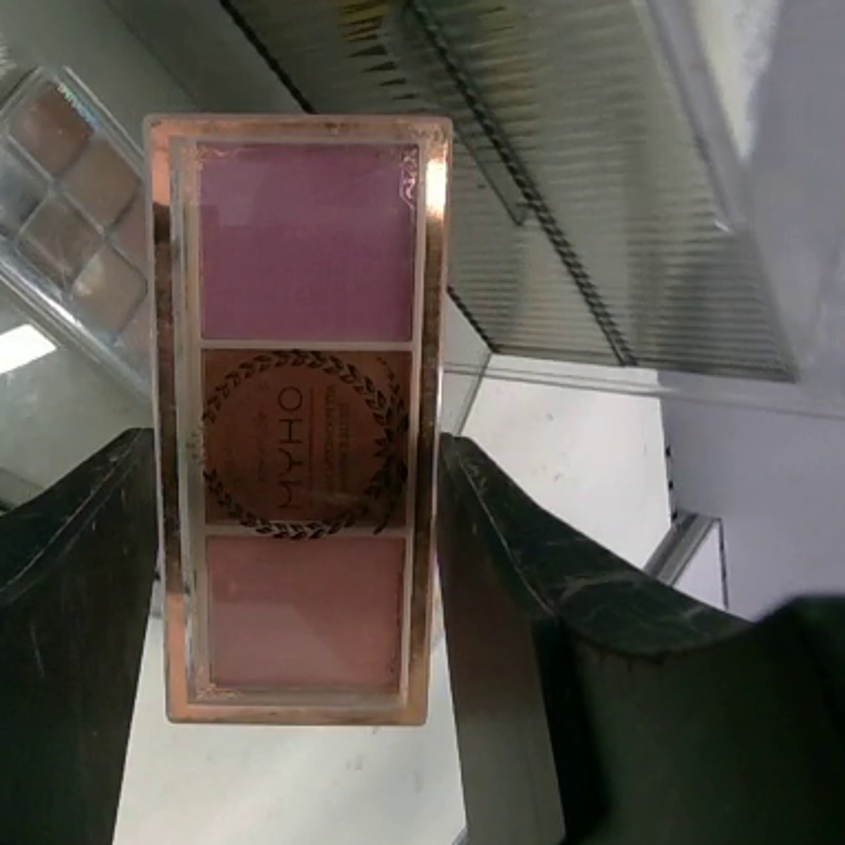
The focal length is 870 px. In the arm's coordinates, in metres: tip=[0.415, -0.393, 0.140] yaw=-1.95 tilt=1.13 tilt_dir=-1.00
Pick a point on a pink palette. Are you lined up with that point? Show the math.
Pink palette: pixel (298, 226)
Spot straight below the gripper: (298, 452)
Error right in the picture ≈ -0.010 m
Error up in the picture ≈ 0.038 m
Picture right, in the arm's axes = (cos(yaw), sin(yaw)) = (cos(-1.95), sin(-1.95)) = (-0.370, -0.929)
Picture up, in the arm's axes = (-sin(yaw), cos(yaw)) = (0.929, -0.370)
Move = error right × picture right + error up × picture up = -0.010 × (-0.370, -0.929) + 0.038 × (0.929, -0.370) = (0.039, -0.005) m
Goal = tip + move = (0.415, -0.393) + (0.039, -0.005) = (0.454, -0.398) m
Length of the move = √(0.039² + (-0.005)²) = 0.039 m
Lined up (within 0.02 m)? 0.039 ≥ 0.02, so no
